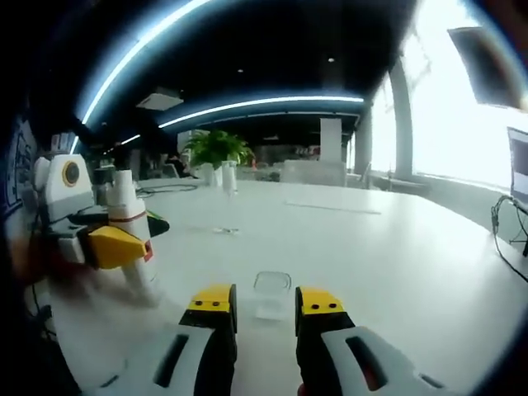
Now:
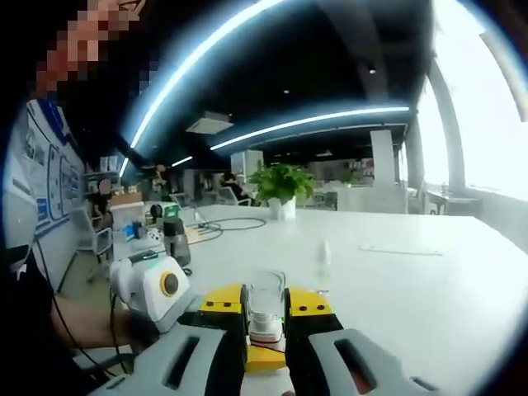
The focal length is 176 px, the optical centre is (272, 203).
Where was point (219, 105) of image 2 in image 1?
[172, 80]
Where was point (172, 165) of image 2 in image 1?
[119, 143]
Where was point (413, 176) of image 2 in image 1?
[360, 165]
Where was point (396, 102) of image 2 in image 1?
[351, 93]
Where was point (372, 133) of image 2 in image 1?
[322, 120]
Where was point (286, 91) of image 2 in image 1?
[240, 71]
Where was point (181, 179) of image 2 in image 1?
[127, 160]
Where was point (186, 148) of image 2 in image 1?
[135, 126]
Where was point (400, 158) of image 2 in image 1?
[348, 148]
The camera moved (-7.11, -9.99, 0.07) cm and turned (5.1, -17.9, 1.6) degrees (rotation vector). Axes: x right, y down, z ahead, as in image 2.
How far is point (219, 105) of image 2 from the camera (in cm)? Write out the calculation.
Same point in image 1: (172, 80)
Lens distortion: too large to triangulate
Depth ≈ 303.7 cm
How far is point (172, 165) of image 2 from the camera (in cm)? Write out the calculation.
Same point in image 1: (119, 143)
Lens distortion: too large to triangulate
Depth ≈ 519.9 cm
